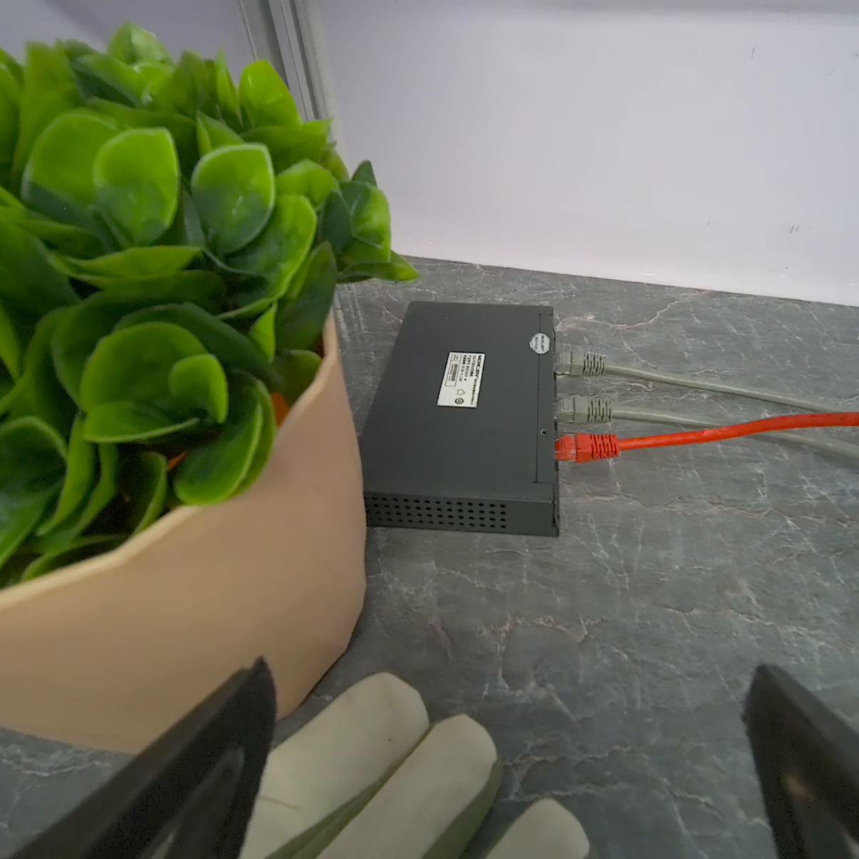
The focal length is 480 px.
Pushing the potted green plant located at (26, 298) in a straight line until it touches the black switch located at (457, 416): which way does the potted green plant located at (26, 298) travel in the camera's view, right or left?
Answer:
right
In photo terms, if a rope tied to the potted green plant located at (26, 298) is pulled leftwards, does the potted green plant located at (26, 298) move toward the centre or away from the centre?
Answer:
away from the centre
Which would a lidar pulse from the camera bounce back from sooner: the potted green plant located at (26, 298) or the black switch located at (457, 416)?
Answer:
the potted green plant
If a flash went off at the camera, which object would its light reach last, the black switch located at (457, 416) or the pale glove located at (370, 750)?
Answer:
the black switch
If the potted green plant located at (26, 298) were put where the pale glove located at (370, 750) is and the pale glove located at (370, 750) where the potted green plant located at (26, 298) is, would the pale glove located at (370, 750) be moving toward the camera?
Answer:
yes
